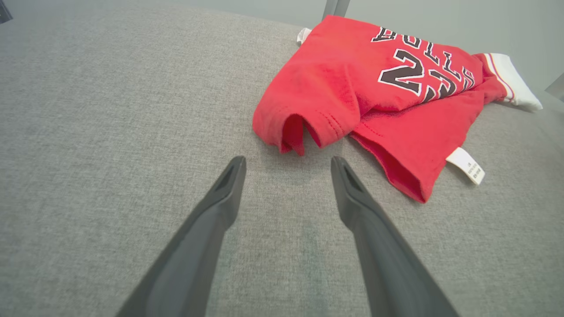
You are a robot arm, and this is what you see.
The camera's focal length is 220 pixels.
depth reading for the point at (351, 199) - 3.1 in
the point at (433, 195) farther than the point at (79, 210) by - 1.9 in
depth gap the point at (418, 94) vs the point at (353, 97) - 2.0 in
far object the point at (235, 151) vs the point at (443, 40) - the point at (443, 40)
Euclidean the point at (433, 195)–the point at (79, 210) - 9.4 in
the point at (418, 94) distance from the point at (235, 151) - 7.5 in
